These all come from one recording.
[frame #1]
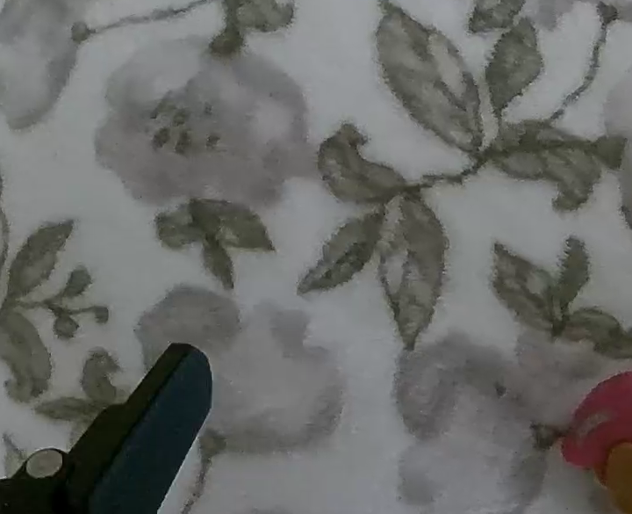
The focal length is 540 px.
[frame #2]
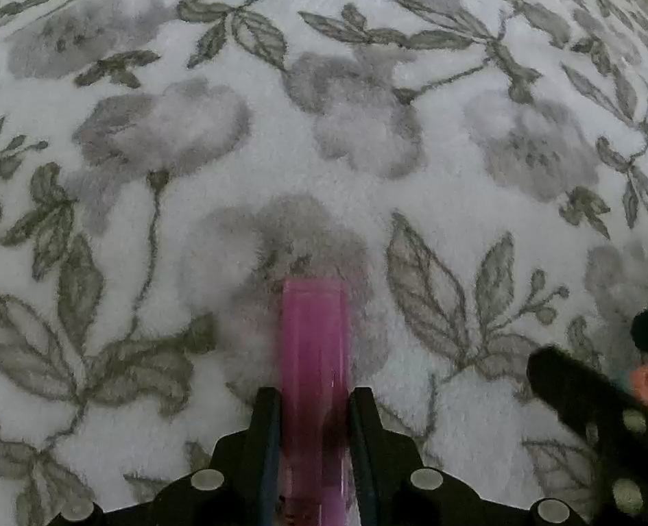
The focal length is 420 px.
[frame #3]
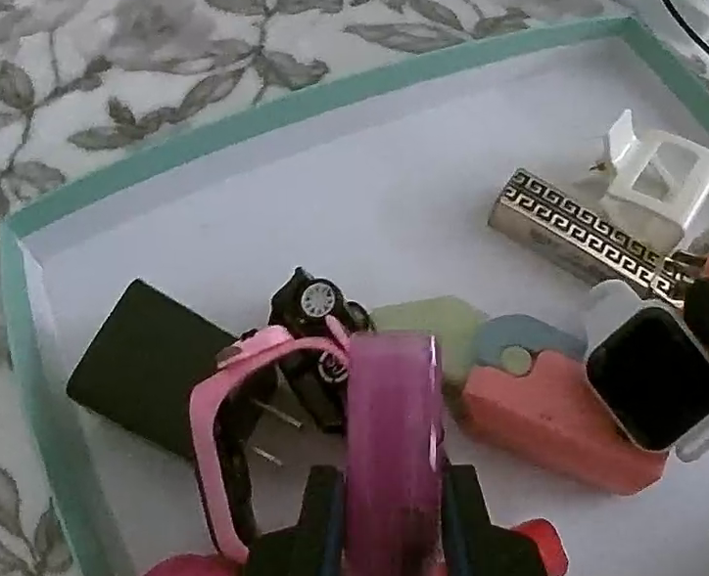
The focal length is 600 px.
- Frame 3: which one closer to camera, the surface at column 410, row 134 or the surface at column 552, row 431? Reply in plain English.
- The surface at column 552, row 431 is closer to the camera.
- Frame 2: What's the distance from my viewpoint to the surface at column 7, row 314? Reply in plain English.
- That's 0.112 meters.
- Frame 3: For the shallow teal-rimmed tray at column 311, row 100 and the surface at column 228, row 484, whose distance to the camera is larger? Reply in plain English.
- It would be the shallow teal-rimmed tray at column 311, row 100.
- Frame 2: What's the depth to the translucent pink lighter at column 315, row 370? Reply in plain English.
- Looks like 0.116 meters.
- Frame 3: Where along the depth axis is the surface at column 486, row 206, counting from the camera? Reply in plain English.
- 0.223 meters or so.
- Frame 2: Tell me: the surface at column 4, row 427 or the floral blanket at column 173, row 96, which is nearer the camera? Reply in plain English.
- Going with the surface at column 4, row 427.
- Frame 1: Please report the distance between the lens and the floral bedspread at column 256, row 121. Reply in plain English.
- Roughly 0.162 meters.
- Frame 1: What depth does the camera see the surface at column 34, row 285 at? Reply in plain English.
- It's about 0.162 meters away.
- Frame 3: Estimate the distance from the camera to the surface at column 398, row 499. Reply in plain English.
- I'd estimate 0.110 meters.
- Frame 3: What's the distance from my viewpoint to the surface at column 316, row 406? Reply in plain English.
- I'd say 0.162 meters.
